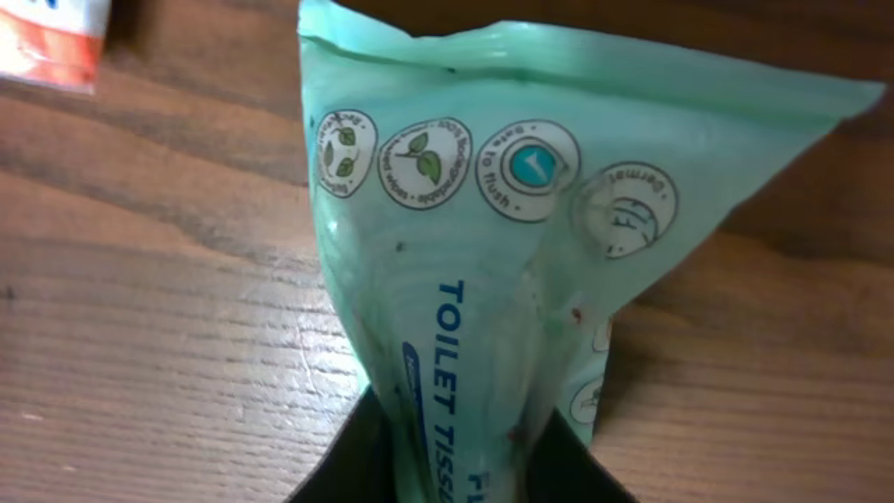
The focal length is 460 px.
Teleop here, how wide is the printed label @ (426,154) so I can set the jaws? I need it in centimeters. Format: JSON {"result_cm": 1.8}
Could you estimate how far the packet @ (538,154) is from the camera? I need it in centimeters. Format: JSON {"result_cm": 8.3}
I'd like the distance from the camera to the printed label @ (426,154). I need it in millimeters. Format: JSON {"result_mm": 83}
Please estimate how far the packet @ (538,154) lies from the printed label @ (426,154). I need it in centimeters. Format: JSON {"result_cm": 2.0}
